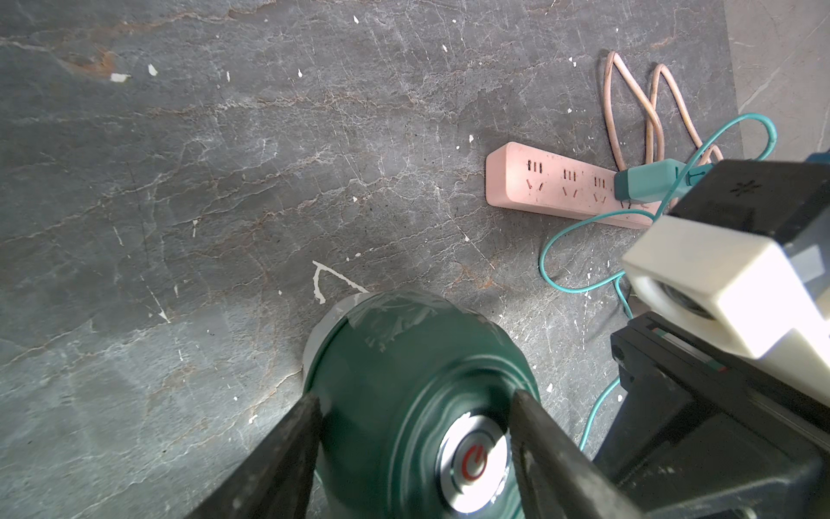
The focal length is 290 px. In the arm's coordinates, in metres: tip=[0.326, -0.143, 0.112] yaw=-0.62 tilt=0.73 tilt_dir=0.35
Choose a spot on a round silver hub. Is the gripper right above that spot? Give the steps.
Round silver hub: at (470, 462)
Spot straight below the gripper: (414, 412)
Gap right in the image: about 0.012 m
Gap up in the image: about -0.010 m
Image right, in the arm's axes = (cos(yaw), sin(yaw)) = (cos(-0.62), sin(-0.62)) = (0.814, -0.581)
Image up, in the arm's axes = (-sin(yaw), cos(yaw)) = (0.581, 0.814)
Move = gap right * image right + gap up * image up = 0.012 * (0.814, -0.581) + (-0.010) * (0.581, 0.814) = (0.004, -0.015) m
Goal = tip + move = (0.326, -0.143) + (0.004, -0.015) = (0.330, -0.158) m
Length of the move = sqrt(0.004^2 + (-0.015)^2) = 0.016 m
Lined up (within 0.02 m)? 0.016 < 0.02, so yes
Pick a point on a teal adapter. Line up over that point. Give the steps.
Teal adapter: at (647, 180)
Spot straight below the gripper: (414, 412)
Gap right in the image: about 0.250 m
Gap up in the image: about 0.122 m
Image right, in the arm's axes = (cos(yaw), sin(yaw)) = (cos(-0.62), sin(-0.62)) = (0.814, -0.581)
Image up, in the arm's axes = (-sin(yaw), cos(yaw)) = (0.581, 0.814)
Move = gap right * image right + gap up * image up = 0.250 * (0.814, -0.581) + 0.122 * (0.581, 0.814) = (0.274, -0.046) m
Goal = tip + move = (0.326, -0.143) + (0.274, -0.046) = (0.600, -0.189) m
Length of the move = sqrt(0.274^2 + (-0.046)^2) = 0.278 m
Lined up already (within 0.02 m)? 0.278 >= 0.02, so no
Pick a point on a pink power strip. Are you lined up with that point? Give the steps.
Pink power strip: at (552, 184)
Spot straight below the gripper: (414, 412)
Gap right in the image: about 0.161 m
Gap up in the image: about 0.115 m
Image right, in the arm's axes = (cos(yaw), sin(yaw)) = (cos(-0.62), sin(-0.62)) = (0.814, -0.581)
Image up, in the arm's axes = (-sin(yaw), cos(yaw)) = (0.581, 0.814)
Move = gap right * image right + gap up * image up = 0.161 * (0.814, -0.581) + 0.115 * (0.581, 0.814) = (0.198, 0.000) m
Goal = tip + move = (0.326, -0.143) + (0.198, 0.000) = (0.524, -0.143) m
Length of the move = sqrt(0.198^2 + 0.000^2) = 0.198 m
Lined up (within 0.02 m)? 0.198 >= 0.02, so no
